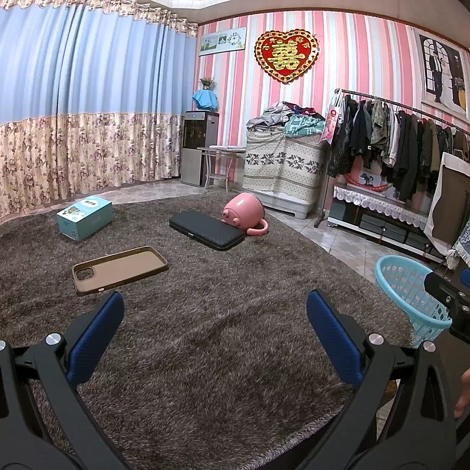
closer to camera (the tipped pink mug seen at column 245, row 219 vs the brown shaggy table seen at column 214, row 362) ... brown shaggy table
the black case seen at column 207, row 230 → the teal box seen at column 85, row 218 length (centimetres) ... 25
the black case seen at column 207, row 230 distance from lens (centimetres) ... 45
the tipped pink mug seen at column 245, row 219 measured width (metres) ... 0.10
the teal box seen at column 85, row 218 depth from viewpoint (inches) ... 15
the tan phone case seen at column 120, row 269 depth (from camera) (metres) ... 0.33
